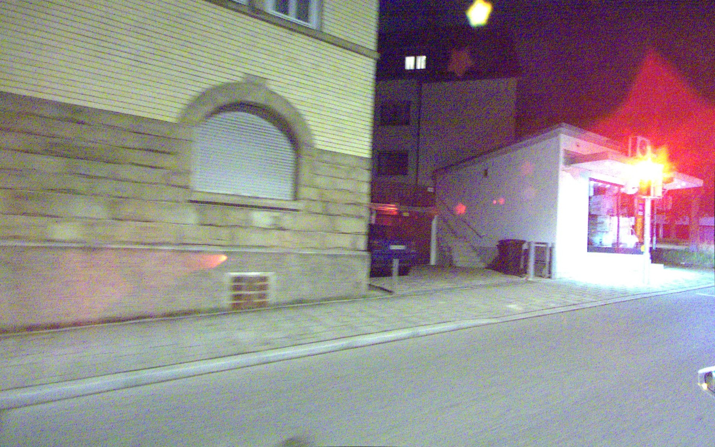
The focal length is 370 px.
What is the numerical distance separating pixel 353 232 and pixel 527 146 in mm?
7645

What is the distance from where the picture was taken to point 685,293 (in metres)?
8.52

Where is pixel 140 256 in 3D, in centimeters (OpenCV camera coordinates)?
(-314, 41, 525)

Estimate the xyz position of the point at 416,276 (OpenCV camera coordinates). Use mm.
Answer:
(1487, 1280, 9715)

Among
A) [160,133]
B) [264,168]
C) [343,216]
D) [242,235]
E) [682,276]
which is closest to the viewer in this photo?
[160,133]

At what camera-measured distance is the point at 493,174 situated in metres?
13.5

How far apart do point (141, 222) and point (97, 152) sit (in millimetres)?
1059

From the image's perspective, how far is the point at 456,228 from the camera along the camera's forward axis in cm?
1592

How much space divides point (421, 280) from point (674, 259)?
14.1 m

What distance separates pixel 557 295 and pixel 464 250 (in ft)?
22.4

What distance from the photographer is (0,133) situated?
451cm

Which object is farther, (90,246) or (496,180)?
(496,180)

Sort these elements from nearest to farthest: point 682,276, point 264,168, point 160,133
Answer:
1. point 160,133
2. point 264,168
3. point 682,276

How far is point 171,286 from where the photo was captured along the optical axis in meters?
5.43

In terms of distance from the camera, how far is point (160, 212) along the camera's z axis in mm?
5431

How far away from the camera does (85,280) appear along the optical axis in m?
4.90

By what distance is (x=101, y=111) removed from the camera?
16.5 feet

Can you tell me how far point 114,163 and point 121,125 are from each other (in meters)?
0.53

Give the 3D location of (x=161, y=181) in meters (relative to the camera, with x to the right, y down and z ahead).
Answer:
(-2.93, -0.63, 5.41)

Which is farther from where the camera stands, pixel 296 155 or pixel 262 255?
pixel 296 155

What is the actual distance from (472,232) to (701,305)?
26.1ft

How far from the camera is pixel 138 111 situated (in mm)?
5275

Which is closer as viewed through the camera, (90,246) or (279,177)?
(90,246)
